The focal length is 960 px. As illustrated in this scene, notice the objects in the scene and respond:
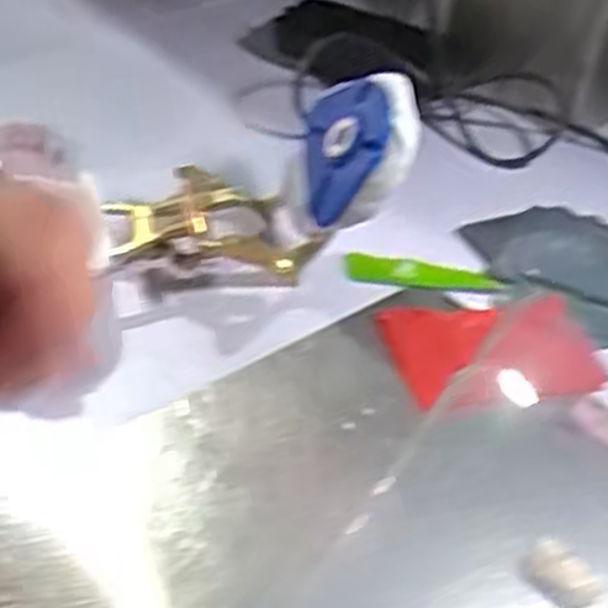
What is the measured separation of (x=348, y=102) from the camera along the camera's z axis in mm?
422

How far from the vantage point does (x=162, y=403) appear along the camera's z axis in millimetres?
373

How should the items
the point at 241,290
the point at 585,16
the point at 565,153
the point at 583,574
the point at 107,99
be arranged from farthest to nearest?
the point at 107,99 > the point at 585,16 > the point at 565,153 > the point at 241,290 > the point at 583,574

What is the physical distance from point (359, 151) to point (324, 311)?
68mm

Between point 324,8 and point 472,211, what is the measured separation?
177mm

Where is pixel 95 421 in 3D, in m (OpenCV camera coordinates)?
(-0.079, 0.045, 0.356)

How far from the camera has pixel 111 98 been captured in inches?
26.94

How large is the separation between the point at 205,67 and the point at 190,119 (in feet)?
0.215

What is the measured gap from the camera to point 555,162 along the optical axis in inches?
20.75

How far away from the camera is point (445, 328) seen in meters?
0.410

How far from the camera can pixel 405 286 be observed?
1.417 ft

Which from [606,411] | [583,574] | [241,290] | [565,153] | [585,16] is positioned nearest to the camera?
[583,574]

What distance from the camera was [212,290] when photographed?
1.391ft

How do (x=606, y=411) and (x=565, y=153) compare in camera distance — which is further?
(x=565, y=153)

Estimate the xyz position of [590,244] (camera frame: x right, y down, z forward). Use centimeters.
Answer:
(13.6, -2.7, 48.1)

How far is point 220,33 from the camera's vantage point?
2.053ft

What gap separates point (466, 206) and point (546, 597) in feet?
0.743

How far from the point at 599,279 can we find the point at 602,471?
0.399 ft

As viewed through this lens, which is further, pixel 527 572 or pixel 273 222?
pixel 273 222

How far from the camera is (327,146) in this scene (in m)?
0.425

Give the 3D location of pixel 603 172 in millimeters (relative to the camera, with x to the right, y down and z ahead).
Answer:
(154, -67, 526)

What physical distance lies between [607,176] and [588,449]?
0.668 feet

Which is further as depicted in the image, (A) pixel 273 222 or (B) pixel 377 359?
(A) pixel 273 222
